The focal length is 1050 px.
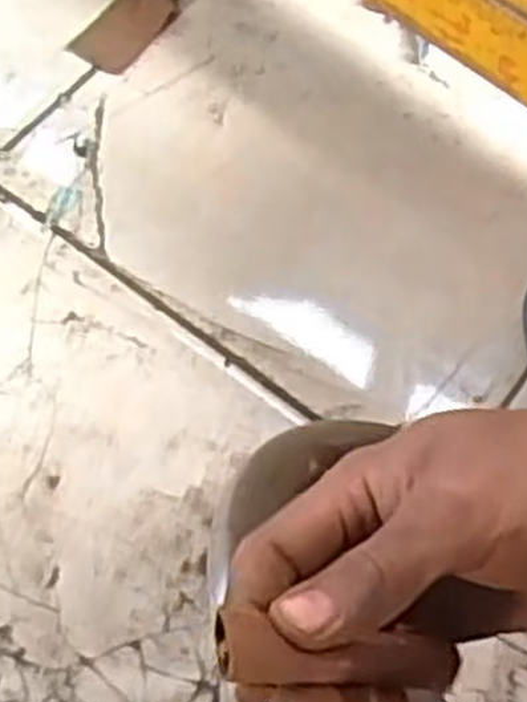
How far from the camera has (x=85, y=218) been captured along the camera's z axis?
0.730m

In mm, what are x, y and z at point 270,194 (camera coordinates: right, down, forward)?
(5, -111, 731)

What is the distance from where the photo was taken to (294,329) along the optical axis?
694mm

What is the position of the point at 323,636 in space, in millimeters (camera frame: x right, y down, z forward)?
(17, 78, 296)

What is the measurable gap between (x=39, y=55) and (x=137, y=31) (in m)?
0.076

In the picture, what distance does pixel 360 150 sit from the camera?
75.2 centimetres

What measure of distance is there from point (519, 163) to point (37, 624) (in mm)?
445

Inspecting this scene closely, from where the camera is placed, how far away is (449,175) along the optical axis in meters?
0.743

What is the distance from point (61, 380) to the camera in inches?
26.62

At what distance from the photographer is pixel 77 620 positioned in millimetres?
615

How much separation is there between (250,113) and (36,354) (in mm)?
237

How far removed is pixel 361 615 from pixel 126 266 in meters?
0.449

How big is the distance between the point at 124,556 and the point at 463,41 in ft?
1.242

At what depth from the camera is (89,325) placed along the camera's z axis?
0.692 metres

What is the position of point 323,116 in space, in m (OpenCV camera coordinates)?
(0.044, -0.174, 0.764)

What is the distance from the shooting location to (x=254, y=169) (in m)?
0.739

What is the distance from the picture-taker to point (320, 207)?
730mm
